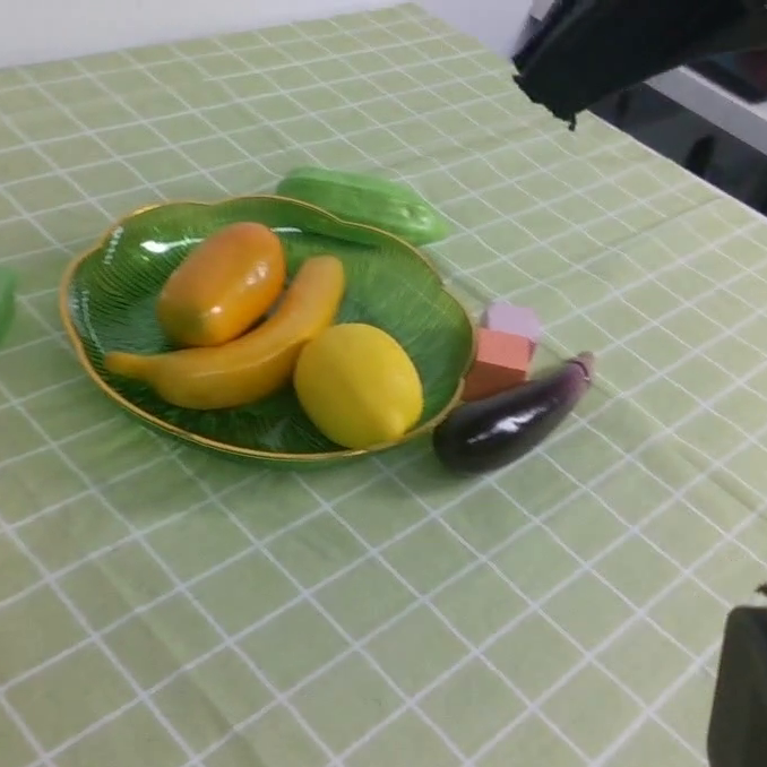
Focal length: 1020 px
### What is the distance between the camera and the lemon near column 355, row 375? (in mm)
Roughly 545 millimetres.

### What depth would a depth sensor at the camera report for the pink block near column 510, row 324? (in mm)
Roughly 633 millimetres.

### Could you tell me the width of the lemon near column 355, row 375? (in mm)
Roughly 64 millimetres.

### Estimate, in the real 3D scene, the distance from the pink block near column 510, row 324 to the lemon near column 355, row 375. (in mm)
Roughly 133 millimetres.

